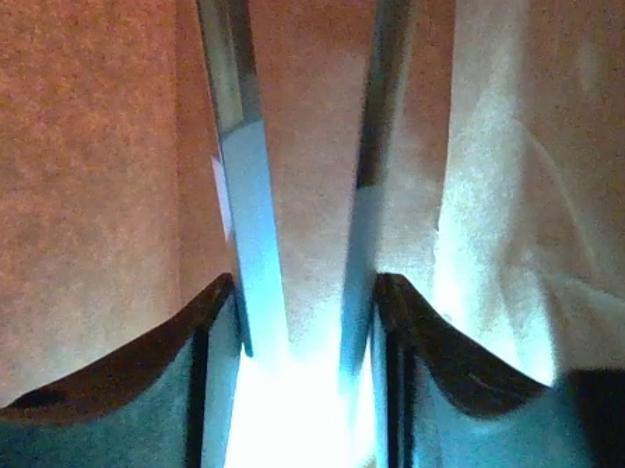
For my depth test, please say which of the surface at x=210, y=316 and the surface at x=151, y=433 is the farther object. the surface at x=210, y=316
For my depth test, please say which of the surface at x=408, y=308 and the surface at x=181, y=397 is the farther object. the surface at x=408, y=308
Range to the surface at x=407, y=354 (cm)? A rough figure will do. about 9 cm
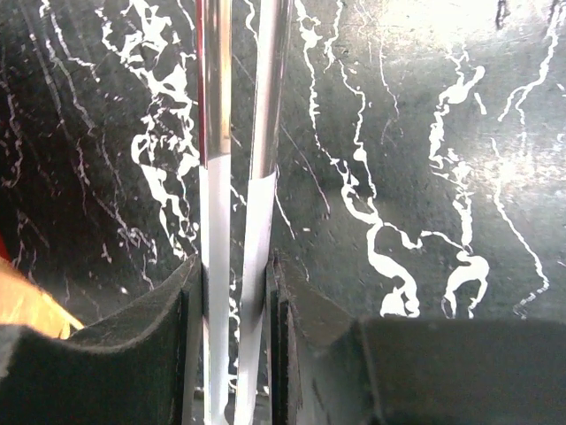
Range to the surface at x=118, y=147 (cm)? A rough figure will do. about 27 cm
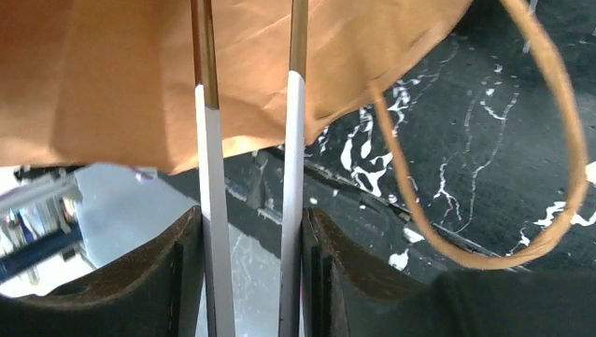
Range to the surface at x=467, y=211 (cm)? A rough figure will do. about 28 cm
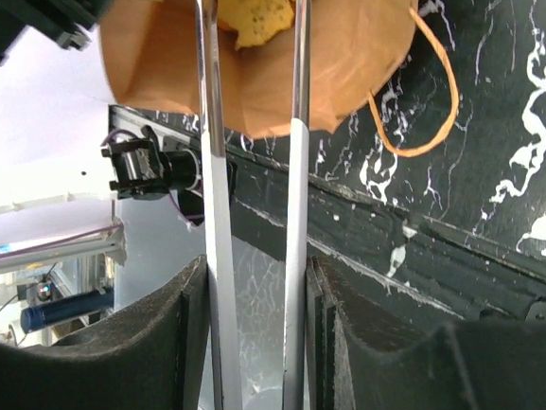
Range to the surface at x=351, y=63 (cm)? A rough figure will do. about 38 cm
